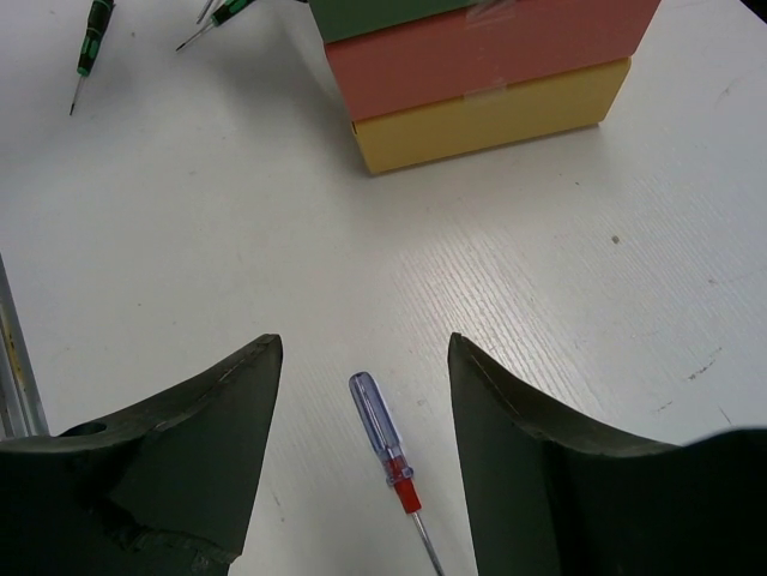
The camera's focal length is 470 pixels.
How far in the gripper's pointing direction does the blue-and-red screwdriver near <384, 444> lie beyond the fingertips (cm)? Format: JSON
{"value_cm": 4.9}
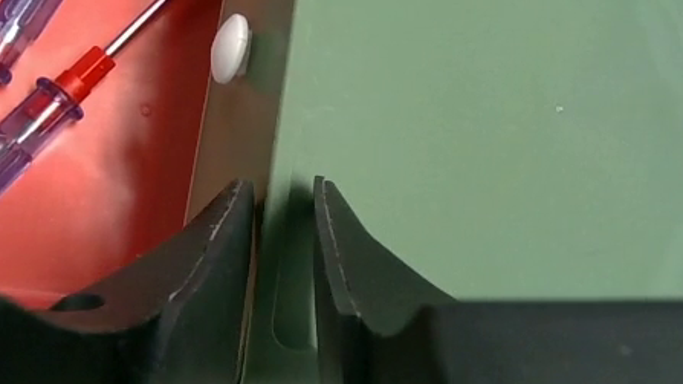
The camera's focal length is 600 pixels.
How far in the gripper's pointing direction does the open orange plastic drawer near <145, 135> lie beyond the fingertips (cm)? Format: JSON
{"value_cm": 8.9}
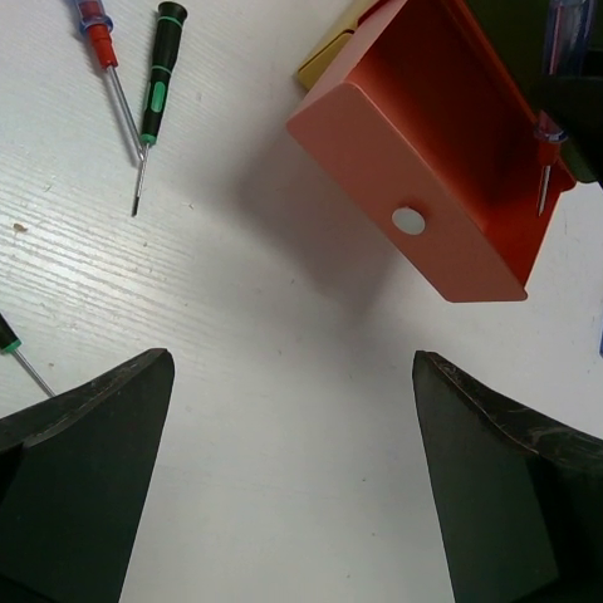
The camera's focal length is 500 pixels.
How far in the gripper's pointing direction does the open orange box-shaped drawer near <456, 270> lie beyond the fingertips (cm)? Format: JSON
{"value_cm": 14.6}
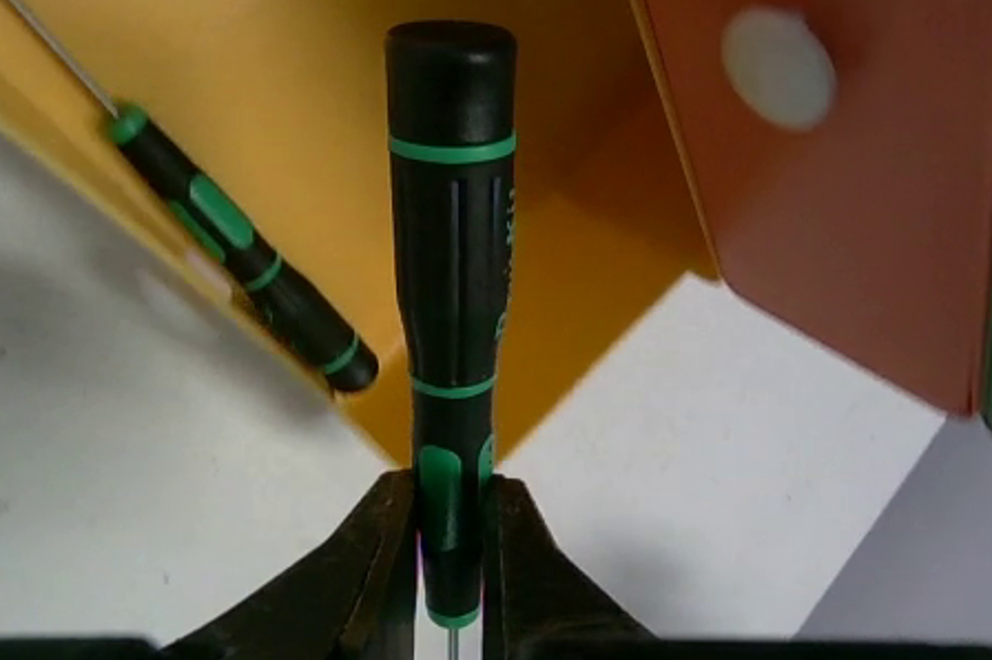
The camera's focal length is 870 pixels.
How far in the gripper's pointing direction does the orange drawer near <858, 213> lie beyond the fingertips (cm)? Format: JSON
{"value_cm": 5.0}
